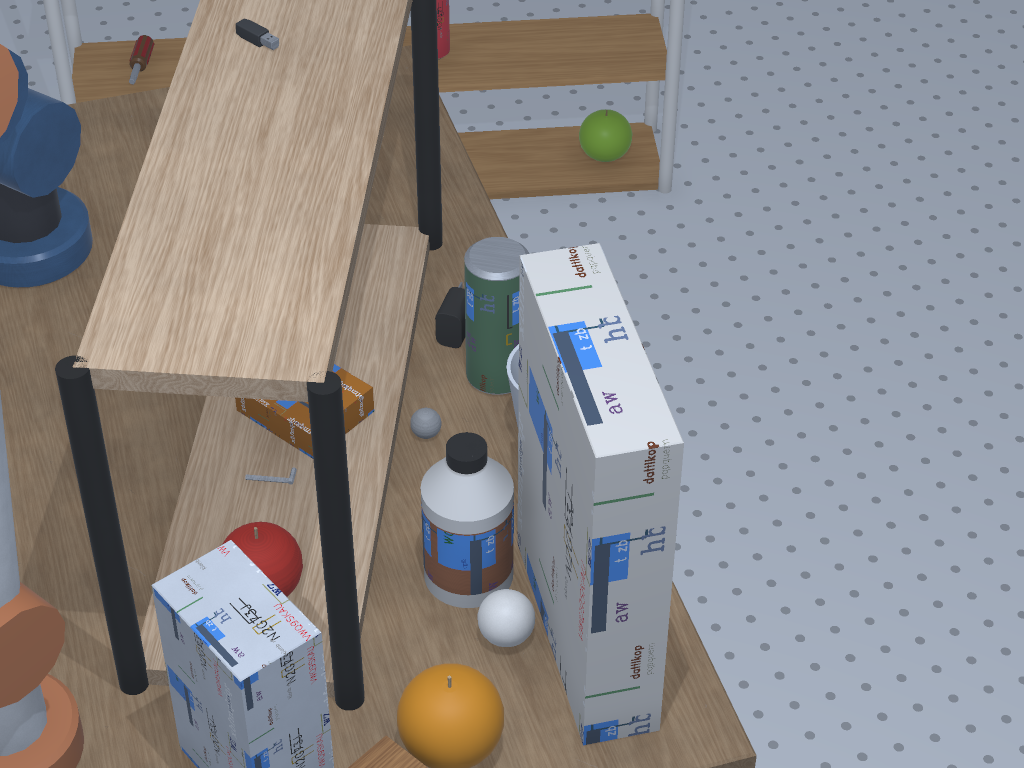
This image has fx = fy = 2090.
Can you tell me which is farther away, the plug seen at (256, 34) or the box seen at (595, 490)?

plug

Can you tell me which is farther away, point (45, 573) or point (482, 226)?

point (482, 226)

Can you tell me which is farther away, the can seen at (491, 311) or point (951, 621)?

point (951, 621)

Can you tell me which is farther away, point (791, 334) or the ball seen at (425, 423)?

point (791, 334)

Can you tell me which is farther away, point (41, 150) or point (937, 642)?

point (937, 642)

Depth to point (181, 60), please. Answer in feet. Leave out the unit.

5.1

Q: distance between the can seen at (491, 311) and the plug seen at (256, 34) in feet? Leave out the unit.

1.0

Any idea how far the box seen at (595, 490) is from the ball seen at (425, 423) in feet? Leave out the unit.

1.3

